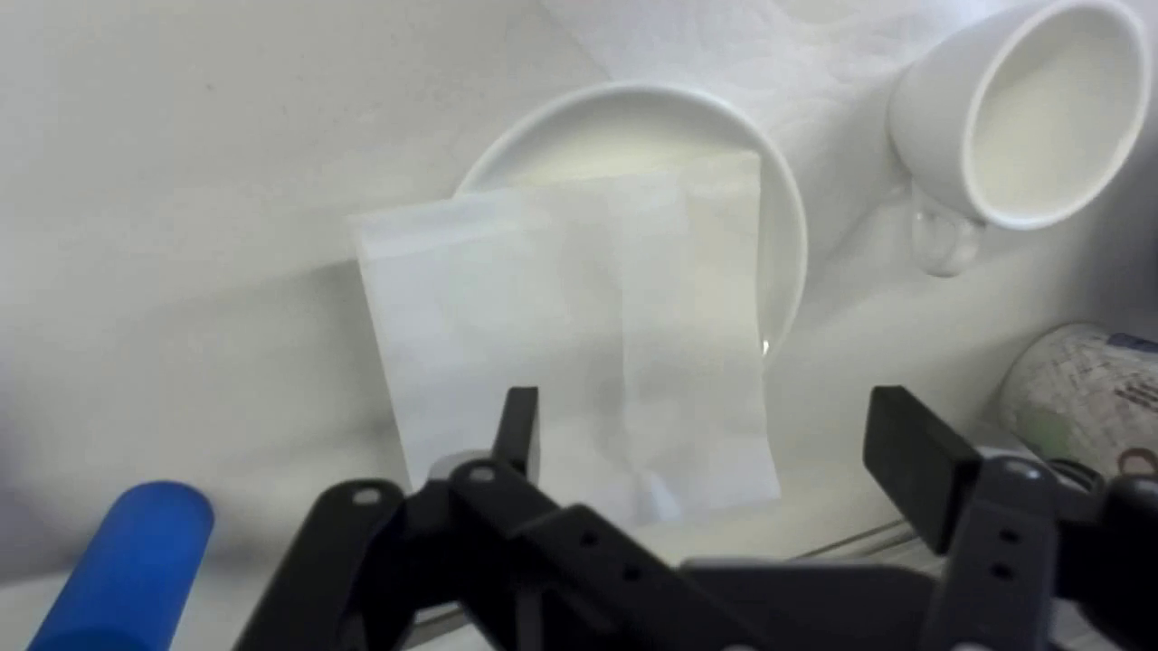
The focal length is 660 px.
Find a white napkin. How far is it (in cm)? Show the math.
Position in the image: (568, 287)
Opposite edges: (388, 385), (757, 328)
Size in pixels = sqrt((757 - 388)^2 + (385 - 328)^2) = 373 px
Actual size ≈ 12.1 cm
Depth = focal length * actual size / size in pixels = 660 * 12.1 / 373 = 21.4 cm
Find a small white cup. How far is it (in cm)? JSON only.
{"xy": [1019, 102], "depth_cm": 21.3}
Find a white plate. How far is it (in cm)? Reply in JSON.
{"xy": [612, 129], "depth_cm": 18.6}
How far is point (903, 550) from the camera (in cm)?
30.1
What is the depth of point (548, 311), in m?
0.208
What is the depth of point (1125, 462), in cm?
23.7
